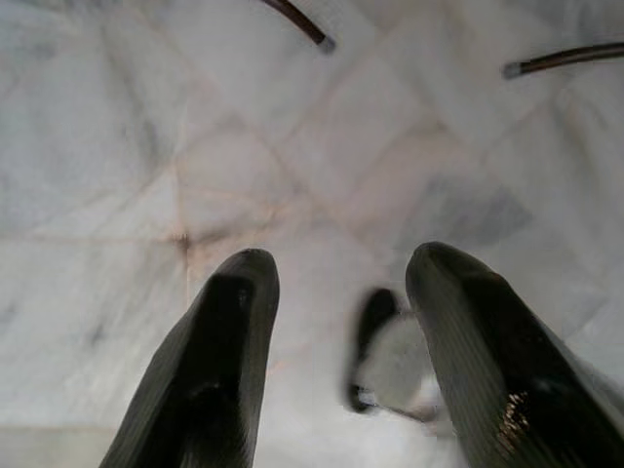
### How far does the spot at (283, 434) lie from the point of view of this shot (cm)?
63.7 centimetres

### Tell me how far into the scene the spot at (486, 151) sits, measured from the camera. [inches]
28.0 inches

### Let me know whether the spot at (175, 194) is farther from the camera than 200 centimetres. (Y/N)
N

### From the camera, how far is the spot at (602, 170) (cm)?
77.6 centimetres

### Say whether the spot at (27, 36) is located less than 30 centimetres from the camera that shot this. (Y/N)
N

